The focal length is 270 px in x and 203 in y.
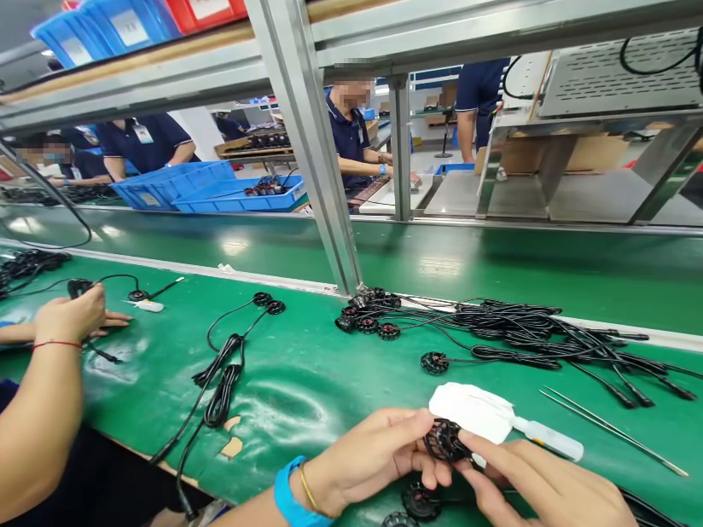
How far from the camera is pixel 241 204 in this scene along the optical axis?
3.701ft

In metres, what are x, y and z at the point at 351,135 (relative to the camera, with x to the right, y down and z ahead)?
(0.006, -0.790, 1.284)

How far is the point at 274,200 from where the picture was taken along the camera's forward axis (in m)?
1.093

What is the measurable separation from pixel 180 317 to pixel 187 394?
0.238 meters

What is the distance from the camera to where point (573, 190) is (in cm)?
95.1

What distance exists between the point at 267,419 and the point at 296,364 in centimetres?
10.0

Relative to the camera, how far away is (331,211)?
39.9 cm

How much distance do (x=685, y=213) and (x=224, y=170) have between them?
178.5cm

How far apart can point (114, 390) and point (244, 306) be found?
264 mm

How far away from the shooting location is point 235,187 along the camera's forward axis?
4.827 feet

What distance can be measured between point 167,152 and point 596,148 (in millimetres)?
2056

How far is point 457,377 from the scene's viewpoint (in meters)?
0.375

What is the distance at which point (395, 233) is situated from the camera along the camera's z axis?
817 millimetres

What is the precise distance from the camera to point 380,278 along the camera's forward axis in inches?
25.29

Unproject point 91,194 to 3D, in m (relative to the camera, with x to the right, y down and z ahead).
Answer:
(-1.684, -0.586, 1.793)

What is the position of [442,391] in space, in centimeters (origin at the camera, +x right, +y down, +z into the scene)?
(12.2, 22.5, 34.3)

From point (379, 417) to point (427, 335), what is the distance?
0.703ft

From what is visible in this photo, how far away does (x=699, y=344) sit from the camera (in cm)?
37.1
